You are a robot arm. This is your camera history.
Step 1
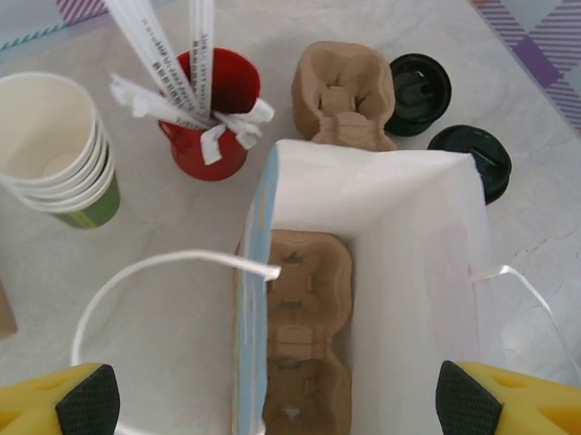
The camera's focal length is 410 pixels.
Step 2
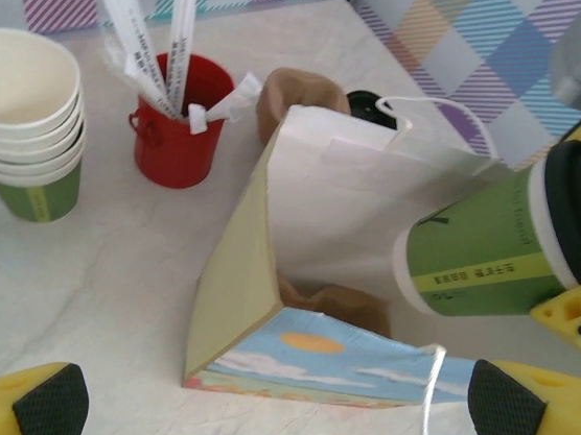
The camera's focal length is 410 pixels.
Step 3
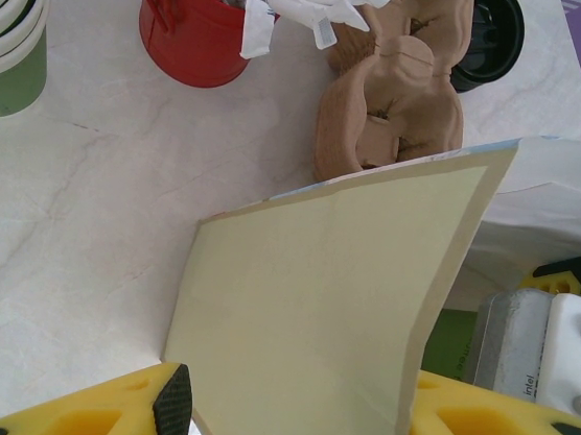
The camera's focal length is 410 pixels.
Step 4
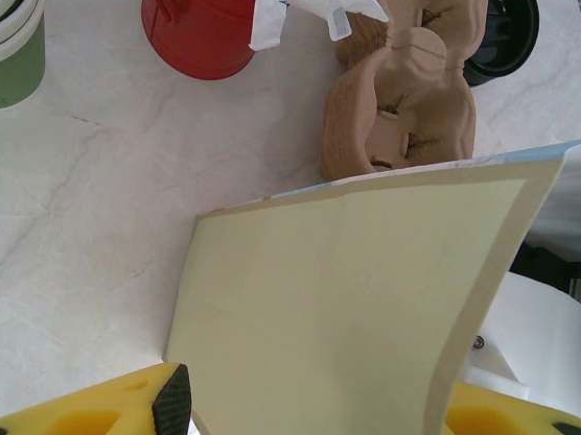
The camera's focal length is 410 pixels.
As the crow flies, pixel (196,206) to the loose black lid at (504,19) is 334 mm.
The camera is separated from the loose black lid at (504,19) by 393 mm.
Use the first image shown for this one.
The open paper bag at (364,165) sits 234 mm from the camera.
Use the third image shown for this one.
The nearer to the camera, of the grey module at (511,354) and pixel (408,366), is pixel (408,366).
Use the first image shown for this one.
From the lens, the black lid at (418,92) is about 525 mm away.
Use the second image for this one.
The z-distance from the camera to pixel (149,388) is 364 mm.
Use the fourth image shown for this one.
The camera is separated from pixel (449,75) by 313 mm.
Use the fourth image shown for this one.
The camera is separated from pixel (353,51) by 322 mm.
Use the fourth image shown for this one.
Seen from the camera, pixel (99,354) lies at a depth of 275 mm.
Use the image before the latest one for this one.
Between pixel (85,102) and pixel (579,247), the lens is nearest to pixel (579,247).
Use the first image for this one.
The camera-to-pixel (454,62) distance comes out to 613 mm.
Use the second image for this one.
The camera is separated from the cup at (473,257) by 218 mm.
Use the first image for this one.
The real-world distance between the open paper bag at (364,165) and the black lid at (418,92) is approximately 339 mm.
